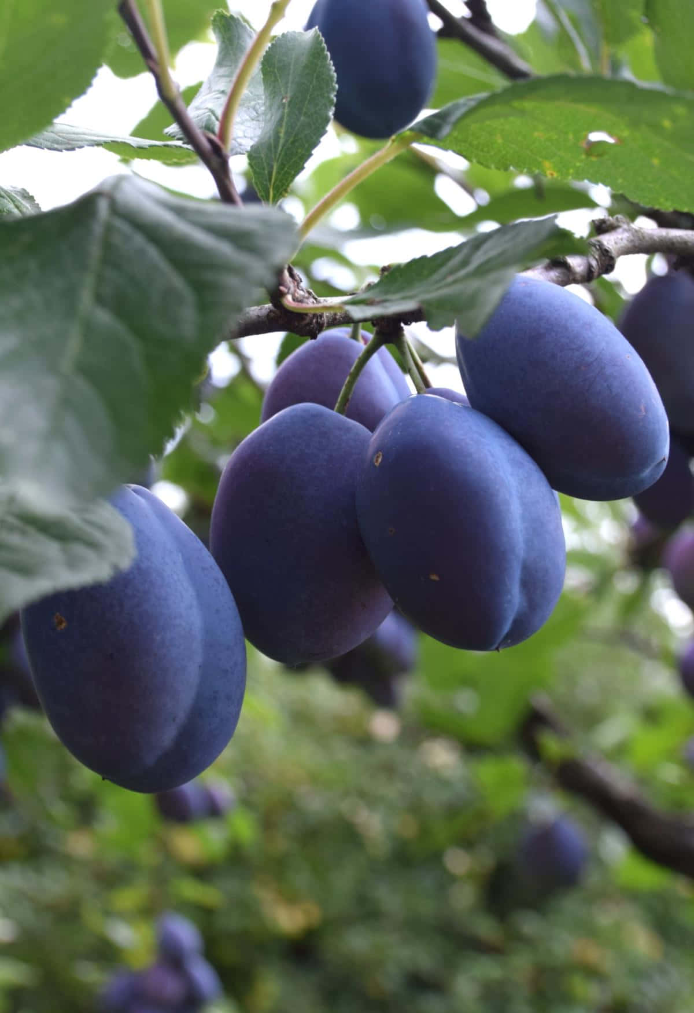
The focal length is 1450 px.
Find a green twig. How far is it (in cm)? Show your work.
Pixel: (355, 179)
Endpoints: (298, 229), (411, 133)
Size in pixels = √((411 - 298)² + (229 - 133)²) = 148 px
Actual size ≈ 2.6 cm
Depth = focal length × actual size / size in pixels = 1450 × 2.6 / 148 = 25.5 cm
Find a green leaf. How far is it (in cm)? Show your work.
Pixel: (461, 276)
Endpoints: (352, 317), (571, 236)
Size in pixels = √((571 - 352)² + (317 - 236)²) = 233 px
Actual size ≈ 3.4 cm
Depth = focal length × actual size / size in pixels = 1450 × 3.4 / 233 = 21.2 cm
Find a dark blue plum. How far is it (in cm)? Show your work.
Pixel: (144, 656)
Endpoints: (135, 790), (156, 498)
Size in pixels = √((156 - 135)² + (790 - 498)²) = 293 px
Actual size ≈ 4.4 cm
Depth = focal length × actual size / size in pixels = 1450 × 4.4 / 293 = 21.8 cm
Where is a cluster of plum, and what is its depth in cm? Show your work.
Pixel: (351, 529)
Endpoints: (48, 716), (639, 362)
Size in pixels = √((639 - 48)² + (716 - 362)²) = 689 px
Actual size ≈ 10.9 cm
Depth = focal length × actual size / size in pixels = 1450 × 10.9 / 689 = 22.9 cm
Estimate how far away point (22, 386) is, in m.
0.169
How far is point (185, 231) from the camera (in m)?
0.189
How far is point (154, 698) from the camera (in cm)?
21.8
